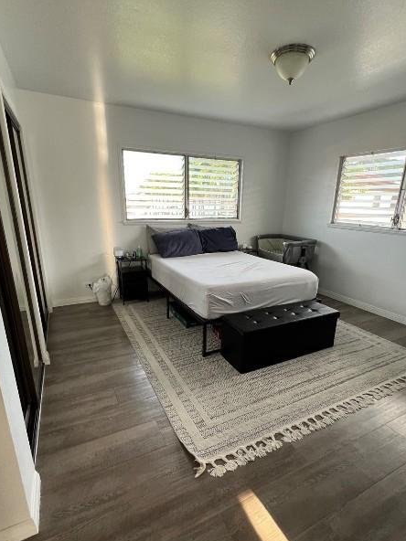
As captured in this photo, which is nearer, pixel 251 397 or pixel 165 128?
pixel 251 397

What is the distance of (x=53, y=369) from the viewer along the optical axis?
2.33 meters

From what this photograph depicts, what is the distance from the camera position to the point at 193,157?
4296mm

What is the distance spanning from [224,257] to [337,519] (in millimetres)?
2980

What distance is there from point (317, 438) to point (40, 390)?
200 centimetres

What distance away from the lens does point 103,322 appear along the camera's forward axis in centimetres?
330

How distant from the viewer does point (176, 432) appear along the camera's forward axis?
66.2 inches

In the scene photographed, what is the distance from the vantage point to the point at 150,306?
3.80 meters

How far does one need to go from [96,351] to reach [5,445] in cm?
163

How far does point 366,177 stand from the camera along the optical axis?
377 centimetres

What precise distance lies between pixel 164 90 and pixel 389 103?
2635 mm

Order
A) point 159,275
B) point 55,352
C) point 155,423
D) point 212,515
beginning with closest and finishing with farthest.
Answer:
point 212,515 → point 155,423 → point 55,352 → point 159,275

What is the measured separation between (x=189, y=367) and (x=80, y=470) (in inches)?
43.3

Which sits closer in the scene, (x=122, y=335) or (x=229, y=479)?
(x=229, y=479)

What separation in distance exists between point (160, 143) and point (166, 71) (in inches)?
52.7

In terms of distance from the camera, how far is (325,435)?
167 centimetres

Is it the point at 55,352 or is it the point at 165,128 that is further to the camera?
the point at 165,128

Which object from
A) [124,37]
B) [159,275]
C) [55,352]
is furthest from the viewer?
[159,275]

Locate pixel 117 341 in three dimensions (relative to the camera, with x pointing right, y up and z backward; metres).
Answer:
(-0.89, -0.76, -2.85)

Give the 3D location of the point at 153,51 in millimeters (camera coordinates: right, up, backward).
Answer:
(-392, 1726, -2355)

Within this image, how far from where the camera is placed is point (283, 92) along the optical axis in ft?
10.2

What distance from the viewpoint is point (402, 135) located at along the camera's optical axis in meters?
3.31

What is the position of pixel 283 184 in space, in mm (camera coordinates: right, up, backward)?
(1451, 1526, -5077)
